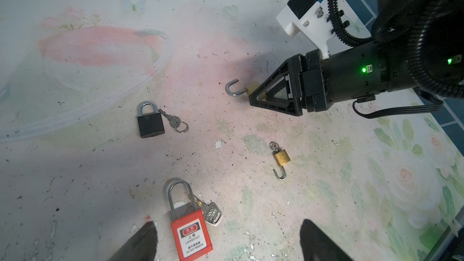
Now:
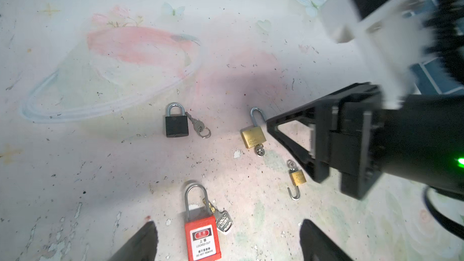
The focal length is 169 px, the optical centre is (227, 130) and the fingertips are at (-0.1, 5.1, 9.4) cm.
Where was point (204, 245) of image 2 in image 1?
[193, 240]
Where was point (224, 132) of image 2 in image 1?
[202, 124]
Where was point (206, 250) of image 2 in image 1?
[196, 245]
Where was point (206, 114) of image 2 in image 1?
[181, 108]
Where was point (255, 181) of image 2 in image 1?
[240, 168]
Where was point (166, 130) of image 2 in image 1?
[140, 131]
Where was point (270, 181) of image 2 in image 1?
[255, 165]
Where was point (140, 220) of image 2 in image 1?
[124, 227]
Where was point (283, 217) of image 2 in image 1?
[272, 199]
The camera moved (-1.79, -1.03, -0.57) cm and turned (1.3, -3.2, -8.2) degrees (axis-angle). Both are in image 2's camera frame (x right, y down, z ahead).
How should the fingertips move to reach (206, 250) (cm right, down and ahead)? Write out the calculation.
In image 1: (196, 245)
Lens distortion: small, but non-square pixels can throw off triangulation
Depth by eye ≈ 20.2 cm
Right of the camera ≈ -2.5 cm
Down from the camera ≈ 13.3 cm
Offset = (right, down, depth) − fingertips = (-2.5, 13.3, 20.2) − (-0.1, 5.1, 9.4) = (-2.4, 8.2, 10.8) cm
Is that point where the fingertips would close? no
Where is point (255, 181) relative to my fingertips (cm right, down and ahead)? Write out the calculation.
In image 1: (240, 168)
Lens distortion: small
Corrected for the turn = (240, 168) rotated by (-1.3, 3.2, 8.2) degrees = (244, 174)
Shift in x = 244 − 255 = -11 px
Pixels from centre = 244 − 227 = 17 px
Depth = (focal length × move right − pixels from centre × move ahead) ÷ shift = (169 × (-1.79) − 17 × (-0.57)) ÷ (-11) = (-302.51 − (-9.69)) ÷ (-11) = -292.82 ÷ (-11) = 26.6 cm
Right of the camera ≈ 4.5 cm
Down from the camera ≈ 7.4 cm
Offset = (right, down, depth) − fingertips = (4.5, 7.4, 26.6) − (-0.1, 5.1, 9.4) = (4.6, 2.3, 17.2) cm
Is that point where the fingertips would close? no
